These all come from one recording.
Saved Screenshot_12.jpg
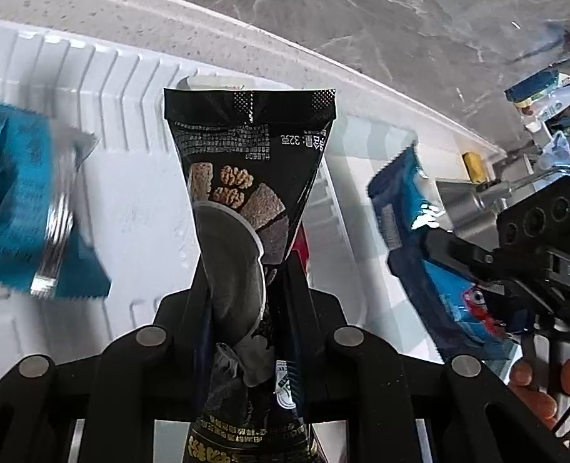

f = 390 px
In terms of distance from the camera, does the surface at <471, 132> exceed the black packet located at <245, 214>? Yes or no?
Yes.
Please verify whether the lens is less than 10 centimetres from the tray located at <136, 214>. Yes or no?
No.
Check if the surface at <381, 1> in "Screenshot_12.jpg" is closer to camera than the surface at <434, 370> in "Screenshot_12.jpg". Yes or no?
No.
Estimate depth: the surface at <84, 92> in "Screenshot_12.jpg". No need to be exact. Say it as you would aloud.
Nineteen centimetres.
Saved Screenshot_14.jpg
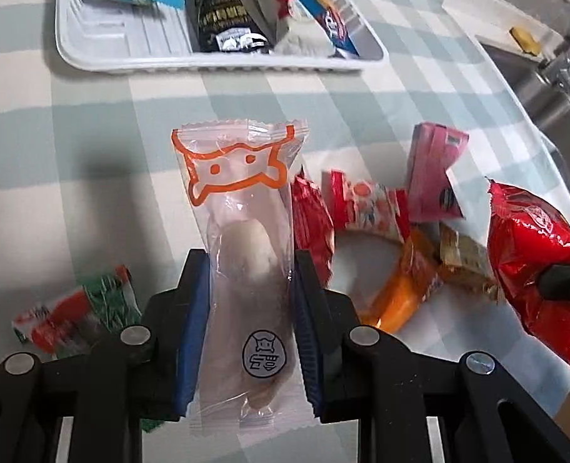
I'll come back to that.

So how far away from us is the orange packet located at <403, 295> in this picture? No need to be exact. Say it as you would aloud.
Twenty-two centimetres.
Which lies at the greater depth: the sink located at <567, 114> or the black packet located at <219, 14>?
The sink.
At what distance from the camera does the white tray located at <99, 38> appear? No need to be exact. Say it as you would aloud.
Twenty-two centimetres.
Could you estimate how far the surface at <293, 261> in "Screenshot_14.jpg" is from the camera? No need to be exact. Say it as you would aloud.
Thirteen centimetres.
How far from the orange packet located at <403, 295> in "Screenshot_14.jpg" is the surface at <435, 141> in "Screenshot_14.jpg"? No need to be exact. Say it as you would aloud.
Sixteen centimetres.
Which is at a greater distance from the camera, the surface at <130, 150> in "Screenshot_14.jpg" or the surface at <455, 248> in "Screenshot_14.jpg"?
The surface at <455, 248> in "Screenshot_14.jpg".
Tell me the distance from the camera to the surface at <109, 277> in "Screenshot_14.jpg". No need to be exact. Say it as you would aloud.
Seventeen centimetres.
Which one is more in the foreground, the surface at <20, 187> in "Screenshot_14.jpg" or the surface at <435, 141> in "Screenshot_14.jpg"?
The surface at <20, 187> in "Screenshot_14.jpg".
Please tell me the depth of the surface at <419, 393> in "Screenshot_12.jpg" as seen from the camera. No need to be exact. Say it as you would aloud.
Seven centimetres.
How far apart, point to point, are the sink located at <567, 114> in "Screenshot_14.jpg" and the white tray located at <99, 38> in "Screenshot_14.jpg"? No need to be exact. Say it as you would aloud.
One hundred twenty-eight centimetres.
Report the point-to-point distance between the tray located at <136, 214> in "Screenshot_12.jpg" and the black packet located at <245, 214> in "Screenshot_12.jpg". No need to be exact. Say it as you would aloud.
Thirteen centimetres.
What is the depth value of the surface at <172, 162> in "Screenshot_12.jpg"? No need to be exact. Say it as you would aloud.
Twenty-three centimetres.
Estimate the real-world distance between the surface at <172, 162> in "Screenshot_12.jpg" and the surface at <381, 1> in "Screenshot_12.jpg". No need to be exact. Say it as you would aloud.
Nineteen centimetres.
